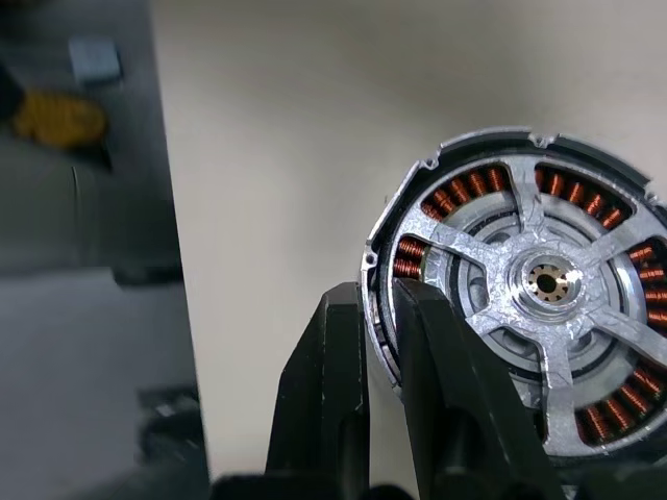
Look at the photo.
Less than 2.2 in from the camera: is that where the point at (171, 56) is? Return a boolean. False
The point at (540, 180) or the point at (305, 400): which one is farther away from the camera? The point at (540, 180)
What depth would a depth sensor at the camera report for the point at (404, 224)? 4.3 in
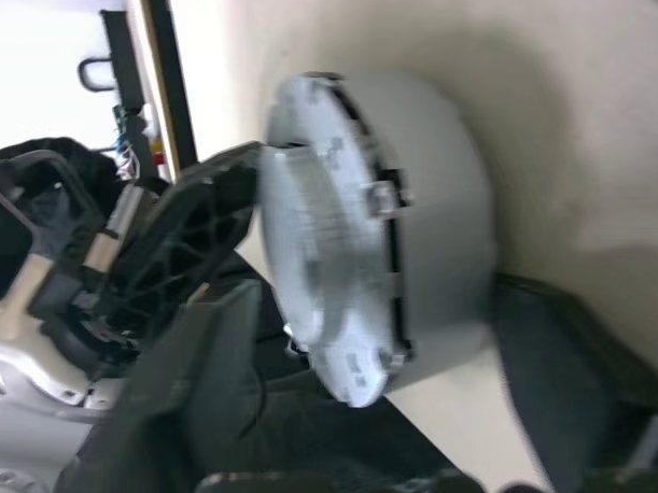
Less than 6 in from the camera: is that where the point at (205, 313) is? Return a boolean. True
The point at (15, 283) or the point at (655, 343): which one is farther away from the camera? The point at (15, 283)
What depth would a depth sensor at the camera report for the point at (99, 241)? 5.6 in
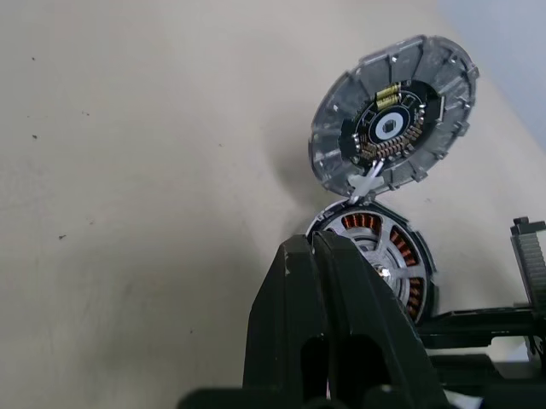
Less than 10 in from the camera: is that where the point at (165, 235) is? Return a boolean. True
The point at (116, 293) or the point at (183, 159): which one is farther away from the camera? The point at (183, 159)
What depth would a depth sensor at the camera report for the point at (46, 213)? 5.8 in
